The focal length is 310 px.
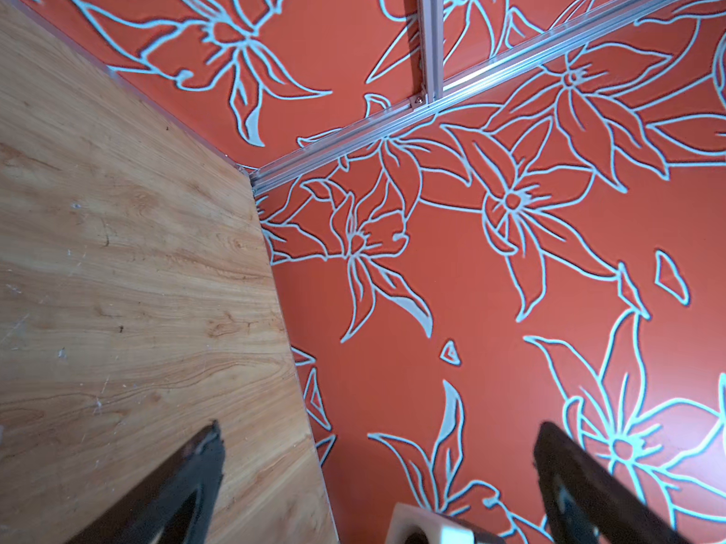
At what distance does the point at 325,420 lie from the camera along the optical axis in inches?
23.50

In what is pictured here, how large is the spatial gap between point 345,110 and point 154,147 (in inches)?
12.90

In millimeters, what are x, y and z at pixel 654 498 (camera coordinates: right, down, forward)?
(435, 316, 457)

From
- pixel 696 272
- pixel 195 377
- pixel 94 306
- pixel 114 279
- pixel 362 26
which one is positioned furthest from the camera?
pixel 696 272

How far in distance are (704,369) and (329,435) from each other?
0.61 metres

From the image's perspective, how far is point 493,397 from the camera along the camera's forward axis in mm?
530

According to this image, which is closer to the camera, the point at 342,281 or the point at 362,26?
the point at 362,26

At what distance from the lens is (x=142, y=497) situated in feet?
0.23

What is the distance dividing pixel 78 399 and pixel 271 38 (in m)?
0.43

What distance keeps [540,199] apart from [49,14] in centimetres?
68.9

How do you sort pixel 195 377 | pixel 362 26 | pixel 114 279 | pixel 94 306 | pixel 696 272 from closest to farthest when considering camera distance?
pixel 94 306
pixel 114 279
pixel 195 377
pixel 362 26
pixel 696 272

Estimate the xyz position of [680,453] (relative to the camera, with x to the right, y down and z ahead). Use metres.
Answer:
(0.475, 0.254, 0.455)

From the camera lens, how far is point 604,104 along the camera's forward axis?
1.771 feet

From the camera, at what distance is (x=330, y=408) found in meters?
0.60

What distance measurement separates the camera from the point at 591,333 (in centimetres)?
50.2

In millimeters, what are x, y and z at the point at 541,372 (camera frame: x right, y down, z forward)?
(300, 156, 514)

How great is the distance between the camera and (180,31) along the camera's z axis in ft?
1.22

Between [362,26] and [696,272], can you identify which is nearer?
[362,26]

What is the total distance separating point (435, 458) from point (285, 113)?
618 millimetres

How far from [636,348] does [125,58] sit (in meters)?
0.81

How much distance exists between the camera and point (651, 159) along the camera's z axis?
0.51m

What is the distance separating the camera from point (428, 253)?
23.08 inches

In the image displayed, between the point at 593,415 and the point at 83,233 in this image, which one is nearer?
the point at 83,233
